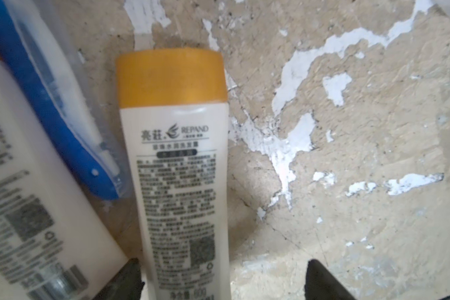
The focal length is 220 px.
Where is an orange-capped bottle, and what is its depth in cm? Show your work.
Location: (179, 175)
Edge pixels: (137, 203), (226, 194)
Size in the image = sqrt((226 - 137)**2 + (203 - 194)**2) = 89 px
Real size ~ 3.5 cm
Depth = focal length * real size / size in the image = 220 * 3.5 / 89 = 8.7 cm
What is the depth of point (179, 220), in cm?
8.5
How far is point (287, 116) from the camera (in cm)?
11.3
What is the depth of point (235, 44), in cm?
10.3
